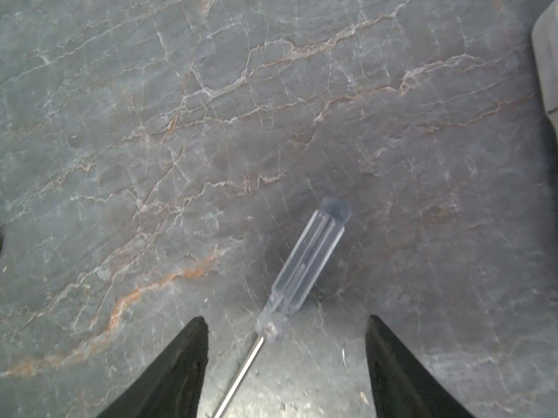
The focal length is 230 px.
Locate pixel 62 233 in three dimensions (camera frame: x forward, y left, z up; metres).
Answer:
(0.167, 0.149, -0.016)

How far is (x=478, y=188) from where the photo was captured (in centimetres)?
11.3

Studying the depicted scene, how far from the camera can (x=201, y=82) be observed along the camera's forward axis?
0.498ft

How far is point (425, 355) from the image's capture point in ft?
0.37

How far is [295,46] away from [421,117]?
0.08m

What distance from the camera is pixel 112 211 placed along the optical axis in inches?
6.28

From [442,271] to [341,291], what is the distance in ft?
0.16

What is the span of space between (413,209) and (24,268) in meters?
0.26

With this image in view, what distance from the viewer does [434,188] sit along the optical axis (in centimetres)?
11.7

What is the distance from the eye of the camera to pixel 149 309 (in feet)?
0.49

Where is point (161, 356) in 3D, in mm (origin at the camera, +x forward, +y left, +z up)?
(76, 36, -43)

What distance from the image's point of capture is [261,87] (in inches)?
5.60

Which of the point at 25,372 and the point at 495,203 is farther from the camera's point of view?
the point at 25,372

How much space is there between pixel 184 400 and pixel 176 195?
10.3 centimetres

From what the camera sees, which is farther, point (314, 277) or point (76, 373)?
point (76, 373)

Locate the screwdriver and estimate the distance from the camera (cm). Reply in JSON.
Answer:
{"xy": [305, 260], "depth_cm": 12.3}

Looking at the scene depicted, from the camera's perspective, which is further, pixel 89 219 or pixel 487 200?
pixel 89 219

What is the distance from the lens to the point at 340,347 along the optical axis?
12.2 centimetres
